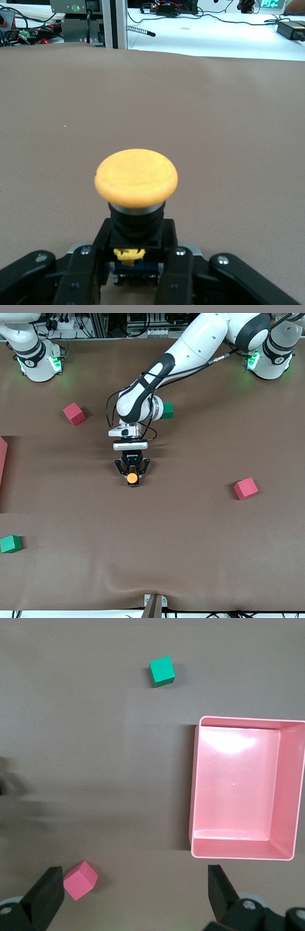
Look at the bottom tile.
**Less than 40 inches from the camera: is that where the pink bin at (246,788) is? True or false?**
true

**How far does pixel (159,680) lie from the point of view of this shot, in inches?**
22.7 inches

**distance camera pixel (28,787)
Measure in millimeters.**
647 millimeters

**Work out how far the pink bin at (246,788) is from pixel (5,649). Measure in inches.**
27.8 inches

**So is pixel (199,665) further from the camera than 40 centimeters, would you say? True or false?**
true

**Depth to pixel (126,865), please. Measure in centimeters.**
67.4 centimeters

